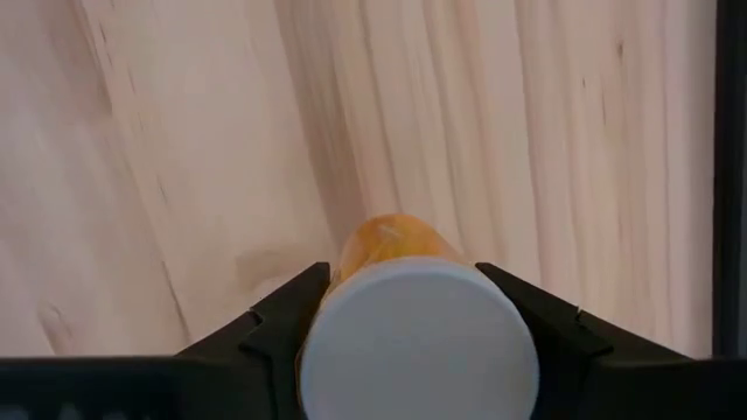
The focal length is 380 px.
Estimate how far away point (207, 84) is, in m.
0.232
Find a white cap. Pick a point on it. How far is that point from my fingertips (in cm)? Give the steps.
Where the fingertips would meet: pixel (408, 276), depth ~ 10.9 cm
White cap: pixel (421, 355), depth ~ 7.4 cm
Ahead = object depth - fingertip depth = 7.4 - 10.9 = -3.5 cm
Right of the fingertips ~ -0.1 cm
Down from the fingertips ~ 1.0 cm
Straight-line distance = sqrt(ahead**2 + right**2 + down**2) = sqrt((-3.5)**2 + (-0.1)**2 + 1.0**2) = 3.6 cm
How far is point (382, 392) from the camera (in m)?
0.074
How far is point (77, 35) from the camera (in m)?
0.219
